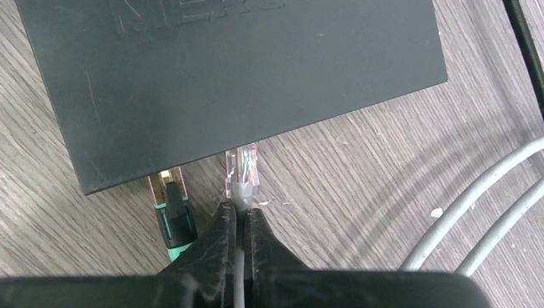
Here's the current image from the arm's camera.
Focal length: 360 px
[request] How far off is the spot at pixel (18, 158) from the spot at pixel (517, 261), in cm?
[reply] 27.2 cm
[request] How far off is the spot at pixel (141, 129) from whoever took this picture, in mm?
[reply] 112 mm
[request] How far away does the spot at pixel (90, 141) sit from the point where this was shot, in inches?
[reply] 4.2 in
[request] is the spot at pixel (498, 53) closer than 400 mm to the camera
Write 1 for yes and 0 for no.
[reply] 1
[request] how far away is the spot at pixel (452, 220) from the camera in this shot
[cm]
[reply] 16.1 cm
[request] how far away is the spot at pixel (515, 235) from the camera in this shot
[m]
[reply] 0.230 m
